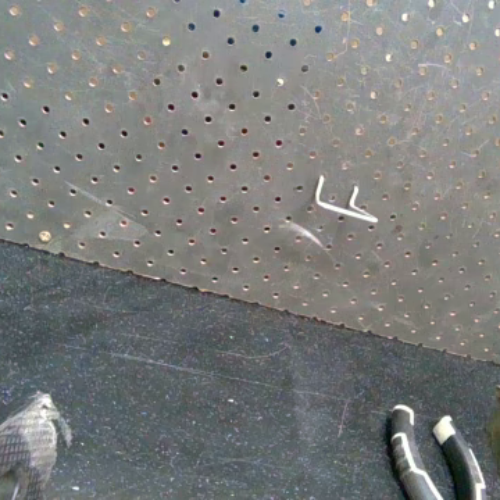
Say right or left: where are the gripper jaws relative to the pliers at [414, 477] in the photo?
Left.
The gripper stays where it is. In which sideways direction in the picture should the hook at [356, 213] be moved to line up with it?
Left.
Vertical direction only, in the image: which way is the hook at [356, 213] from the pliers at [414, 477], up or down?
Up.
